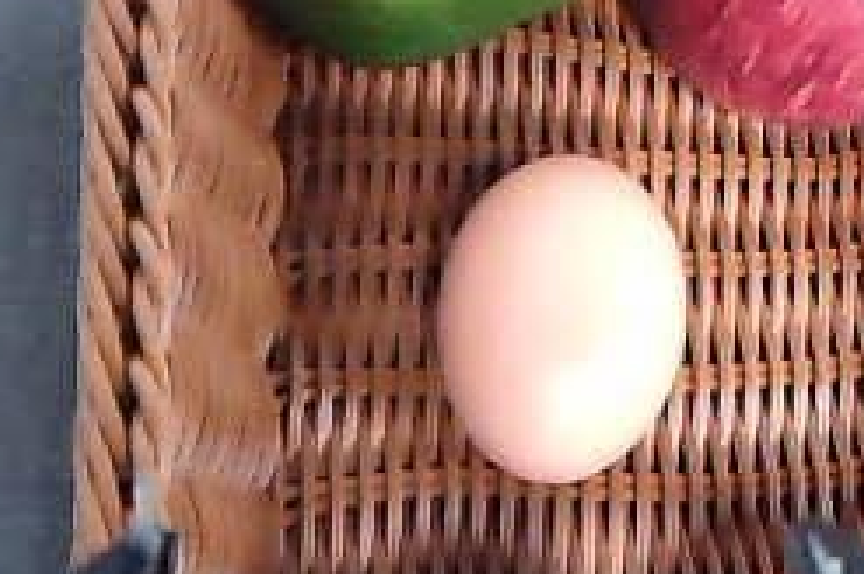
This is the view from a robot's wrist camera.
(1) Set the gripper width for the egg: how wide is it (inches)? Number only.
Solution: 1.7
